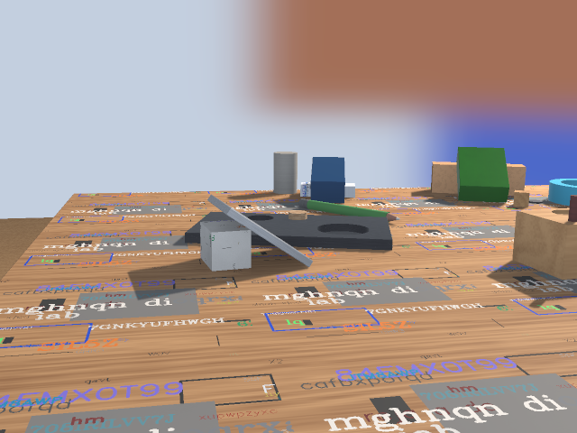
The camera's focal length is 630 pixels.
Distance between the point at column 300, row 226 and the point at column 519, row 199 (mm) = 328
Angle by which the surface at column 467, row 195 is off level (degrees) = 58
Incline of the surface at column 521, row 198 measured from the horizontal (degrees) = 90
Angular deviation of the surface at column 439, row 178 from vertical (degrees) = 0
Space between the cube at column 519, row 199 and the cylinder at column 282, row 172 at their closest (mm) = 281
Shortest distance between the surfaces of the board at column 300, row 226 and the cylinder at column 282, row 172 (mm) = 192
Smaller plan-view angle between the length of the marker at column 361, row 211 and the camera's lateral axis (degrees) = 42
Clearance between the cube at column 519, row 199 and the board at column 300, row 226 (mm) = 219
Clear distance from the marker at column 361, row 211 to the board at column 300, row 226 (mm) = 15
